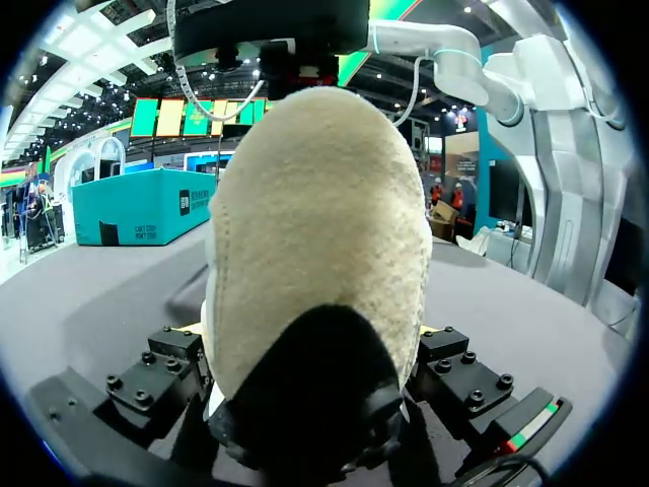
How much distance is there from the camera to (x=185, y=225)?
41.0 cm

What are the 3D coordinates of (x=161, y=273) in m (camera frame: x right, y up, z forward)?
(-0.195, -0.038, 0.215)

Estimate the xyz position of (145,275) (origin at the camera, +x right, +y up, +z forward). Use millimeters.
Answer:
(-214, -40, 201)

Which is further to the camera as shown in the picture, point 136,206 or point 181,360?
point 136,206

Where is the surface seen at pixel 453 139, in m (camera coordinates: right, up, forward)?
(3.003, 2.283, 3.638)

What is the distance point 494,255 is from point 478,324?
1.093 meters

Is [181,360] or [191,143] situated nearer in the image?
[181,360]

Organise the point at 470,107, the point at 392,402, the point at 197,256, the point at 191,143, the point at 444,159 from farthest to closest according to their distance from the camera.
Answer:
the point at 191,143 → the point at 444,159 → the point at 470,107 → the point at 197,256 → the point at 392,402

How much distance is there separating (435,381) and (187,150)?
6017 millimetres

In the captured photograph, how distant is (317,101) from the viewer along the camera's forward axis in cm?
5.5

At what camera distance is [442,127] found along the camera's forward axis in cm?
391.4

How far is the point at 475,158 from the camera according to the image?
312.5 centimetres

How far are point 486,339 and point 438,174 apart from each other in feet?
17.140

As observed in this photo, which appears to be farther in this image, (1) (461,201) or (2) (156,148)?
(2) (156,148)

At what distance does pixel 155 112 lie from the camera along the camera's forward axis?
3.687 meters

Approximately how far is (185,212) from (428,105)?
5.984 m

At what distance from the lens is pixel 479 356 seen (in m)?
0.104

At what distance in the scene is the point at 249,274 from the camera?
54 millimetres

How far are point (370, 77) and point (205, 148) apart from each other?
453.3cm

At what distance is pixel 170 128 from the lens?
4081 millimetres

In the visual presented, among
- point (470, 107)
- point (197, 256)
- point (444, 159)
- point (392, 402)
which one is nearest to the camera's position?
point (392, 402)

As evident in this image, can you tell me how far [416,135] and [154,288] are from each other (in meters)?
2.999

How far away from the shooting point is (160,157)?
13.760ft
